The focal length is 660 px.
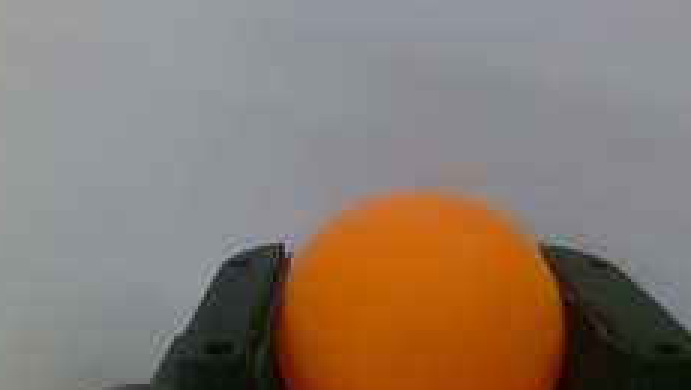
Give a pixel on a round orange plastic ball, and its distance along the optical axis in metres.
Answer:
(419, 331), 0.069 metres

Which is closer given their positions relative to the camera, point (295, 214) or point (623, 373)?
point (623, 373)

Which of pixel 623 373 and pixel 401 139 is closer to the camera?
pixel 623 373

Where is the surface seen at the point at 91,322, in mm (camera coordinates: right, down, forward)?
(-43, 22, 110)

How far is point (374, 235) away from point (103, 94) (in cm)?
8.7

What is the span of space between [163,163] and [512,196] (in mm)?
67

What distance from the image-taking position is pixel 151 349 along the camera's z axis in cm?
10.7

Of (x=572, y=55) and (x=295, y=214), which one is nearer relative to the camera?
(x=295, y=214)

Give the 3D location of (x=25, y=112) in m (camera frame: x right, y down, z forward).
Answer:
(-0.066, -0.017, 0.137)

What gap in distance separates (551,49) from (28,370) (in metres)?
0.121

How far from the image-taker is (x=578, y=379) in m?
0.077

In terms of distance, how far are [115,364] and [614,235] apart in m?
0.090

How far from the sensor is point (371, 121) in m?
0.134

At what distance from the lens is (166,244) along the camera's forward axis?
0.118 metres

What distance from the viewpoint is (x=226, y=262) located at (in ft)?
0.346

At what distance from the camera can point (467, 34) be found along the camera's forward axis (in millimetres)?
148

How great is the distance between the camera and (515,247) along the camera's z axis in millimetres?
77

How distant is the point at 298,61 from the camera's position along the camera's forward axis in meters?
0.144

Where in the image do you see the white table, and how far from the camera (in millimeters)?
[19,79], 143 millimeters
